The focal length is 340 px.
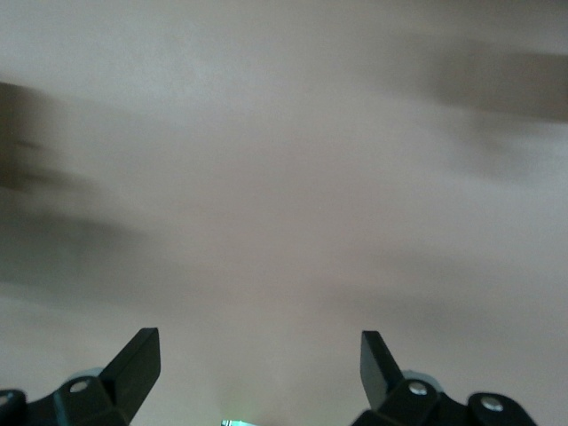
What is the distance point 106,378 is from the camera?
0.372 feet

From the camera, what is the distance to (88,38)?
1.786 feet

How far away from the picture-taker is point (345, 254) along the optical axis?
23.31 inches

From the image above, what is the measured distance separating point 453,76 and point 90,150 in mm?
603

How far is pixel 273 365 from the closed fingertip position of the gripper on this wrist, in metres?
0.53

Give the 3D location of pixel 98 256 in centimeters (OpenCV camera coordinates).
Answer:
(-34.0, 7.7, 62.0)

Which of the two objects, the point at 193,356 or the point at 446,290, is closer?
the point at 446,290

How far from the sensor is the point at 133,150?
0.58 metres

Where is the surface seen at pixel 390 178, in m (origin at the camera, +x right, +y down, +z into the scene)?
(0.171, -0.058, 0.562)

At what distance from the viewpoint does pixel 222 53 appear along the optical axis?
0.54m

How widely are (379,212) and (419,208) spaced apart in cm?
6.6

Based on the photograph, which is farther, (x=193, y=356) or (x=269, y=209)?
(x=193, y=356)

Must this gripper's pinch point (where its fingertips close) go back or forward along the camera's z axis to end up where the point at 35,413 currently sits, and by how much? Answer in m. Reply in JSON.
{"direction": "back", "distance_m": 0.061}

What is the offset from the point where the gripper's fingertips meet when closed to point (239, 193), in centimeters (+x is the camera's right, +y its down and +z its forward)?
(-6.9, -9.4, 41.8)

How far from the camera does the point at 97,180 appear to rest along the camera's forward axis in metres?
0.59

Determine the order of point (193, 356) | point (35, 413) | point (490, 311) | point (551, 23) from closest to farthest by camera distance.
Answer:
point (35, 413) → point (551, 23) → point (490, 311) → point (193, 356)

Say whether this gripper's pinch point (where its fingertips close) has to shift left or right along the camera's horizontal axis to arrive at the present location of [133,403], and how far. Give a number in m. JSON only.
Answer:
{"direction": "left", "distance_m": 0.044}

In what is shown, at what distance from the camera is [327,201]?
1.888 feet

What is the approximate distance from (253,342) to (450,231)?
40.1 cm

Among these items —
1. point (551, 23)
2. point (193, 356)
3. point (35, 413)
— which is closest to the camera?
point (35, 413)

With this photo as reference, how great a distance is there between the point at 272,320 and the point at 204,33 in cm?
49.7

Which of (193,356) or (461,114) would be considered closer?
(461,114)

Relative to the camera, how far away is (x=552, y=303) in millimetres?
588

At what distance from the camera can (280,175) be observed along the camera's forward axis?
571 mm

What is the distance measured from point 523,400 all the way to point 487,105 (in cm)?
53.7

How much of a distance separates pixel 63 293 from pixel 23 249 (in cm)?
10.6

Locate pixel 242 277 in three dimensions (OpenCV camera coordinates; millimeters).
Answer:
(-77, 112, 612)
